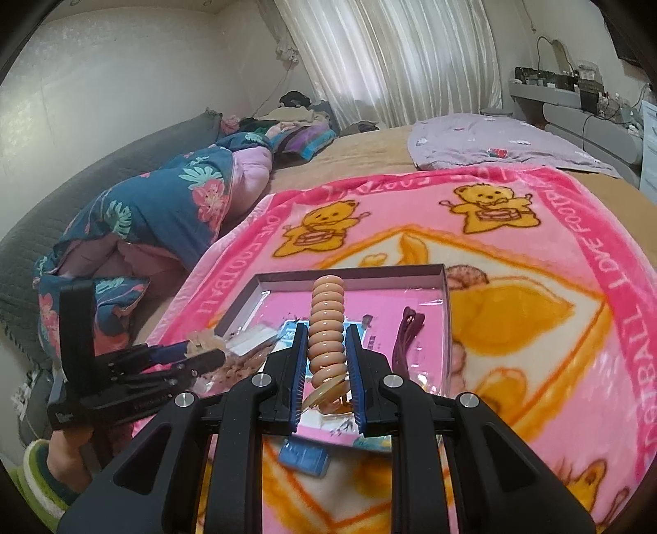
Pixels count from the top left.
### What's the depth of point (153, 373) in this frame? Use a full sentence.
Relative to the camera, point (153, 373) sits at a depth of 15 centimetres.

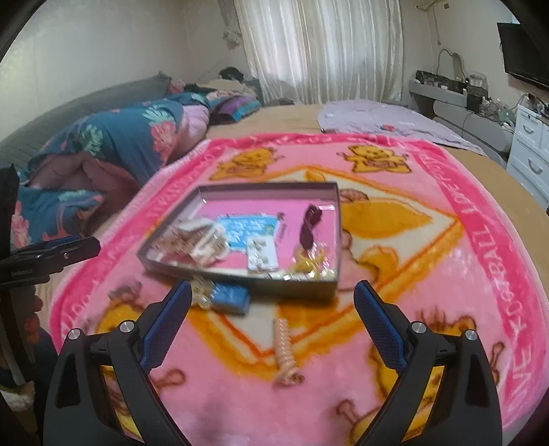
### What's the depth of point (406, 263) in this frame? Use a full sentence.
Relative to the camera, point (406, 263) sits at a depth of 25 centimetres.

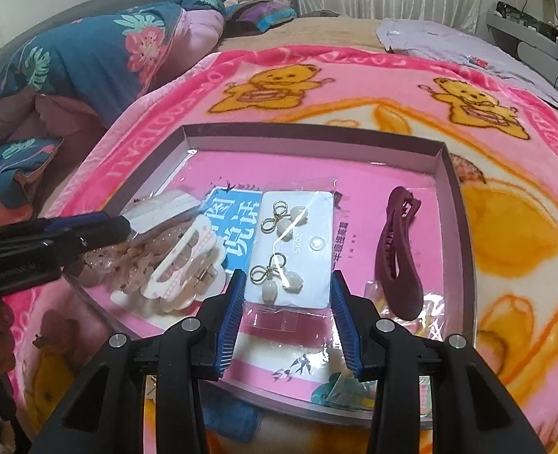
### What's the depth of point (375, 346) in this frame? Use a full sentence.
Relative to the camera, point (375, 346) sits at a depth of 7 centimetres.

